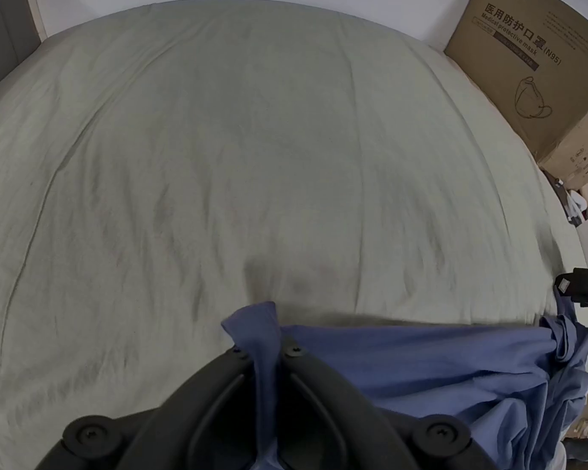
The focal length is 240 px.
> what is distance of the spot at pixel x=159, y=274 to the camera
Answer in millimeters. Format: JSON
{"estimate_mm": 132}
> Which of the spot at pixel x=194, y=72 and the spot at pixel x=445, y=94 is at the front, depth-wise? Format: JSON
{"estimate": "spot at pixel x=194, y=72"}
> Need depth of the spot at pixel x=298, y=372 from the camera. Answer in millimeters. Format: JSON
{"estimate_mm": 77}
> Find the depth of the spot at pixel x=179, y=308. Answer in millimeters. Format: JSON
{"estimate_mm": 127}
> What's the z-distance of the spot at pixel x=271, y=200 from the camera (millimeters)? Format: JSON
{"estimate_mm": 172}
